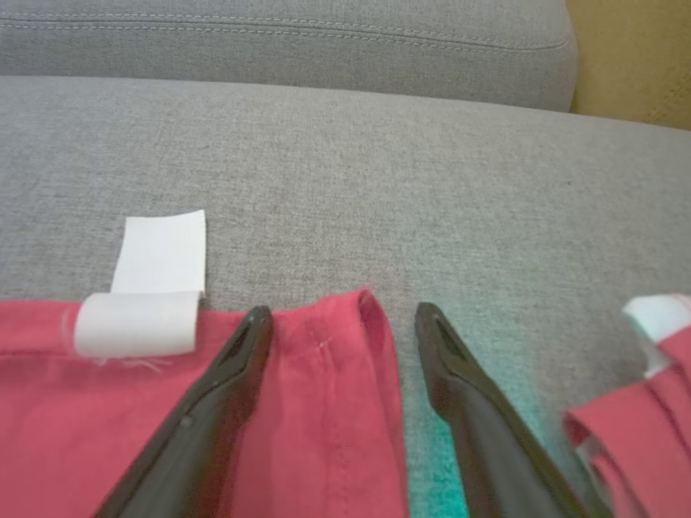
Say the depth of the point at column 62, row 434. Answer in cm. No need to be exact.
About 7 centimetres.

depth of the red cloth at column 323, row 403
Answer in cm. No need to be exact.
About 8 centimetres.

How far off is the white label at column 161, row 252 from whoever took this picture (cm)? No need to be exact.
About 11 centimetres.

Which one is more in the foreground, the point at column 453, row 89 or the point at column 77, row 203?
The point at column 77, row 203.

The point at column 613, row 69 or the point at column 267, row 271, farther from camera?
The point at column 613, row 69.

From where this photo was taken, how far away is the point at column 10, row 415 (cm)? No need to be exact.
About 8 centimetres.

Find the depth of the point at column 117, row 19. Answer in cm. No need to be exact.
About 26 centimetres.

